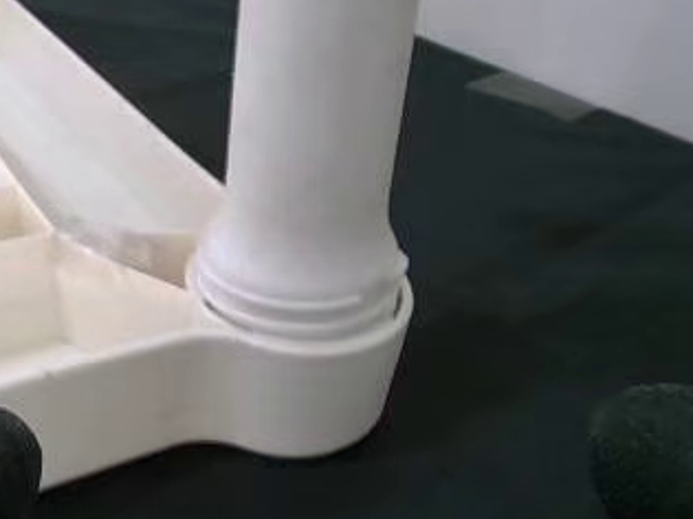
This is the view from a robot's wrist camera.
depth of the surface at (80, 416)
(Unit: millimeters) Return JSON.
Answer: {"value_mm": 183}
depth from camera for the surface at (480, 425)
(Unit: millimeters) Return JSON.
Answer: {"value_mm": 237}
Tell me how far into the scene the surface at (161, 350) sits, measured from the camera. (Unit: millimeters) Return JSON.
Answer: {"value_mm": 188}
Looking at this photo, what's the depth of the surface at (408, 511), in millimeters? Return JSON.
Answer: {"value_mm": 208}
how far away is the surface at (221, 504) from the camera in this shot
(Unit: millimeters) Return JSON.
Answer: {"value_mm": 199}
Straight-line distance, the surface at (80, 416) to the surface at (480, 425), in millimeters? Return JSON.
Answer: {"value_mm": 105}
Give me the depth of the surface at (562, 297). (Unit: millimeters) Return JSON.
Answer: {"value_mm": 300}
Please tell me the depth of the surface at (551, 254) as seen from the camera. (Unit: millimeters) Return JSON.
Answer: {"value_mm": 325}
